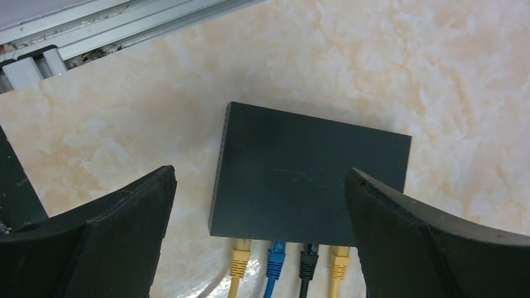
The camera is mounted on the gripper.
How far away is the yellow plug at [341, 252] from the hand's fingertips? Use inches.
about 5.6 in
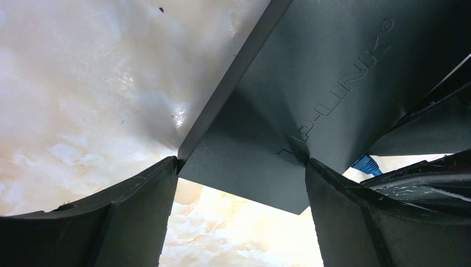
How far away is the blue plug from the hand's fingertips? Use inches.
about 3.7 in
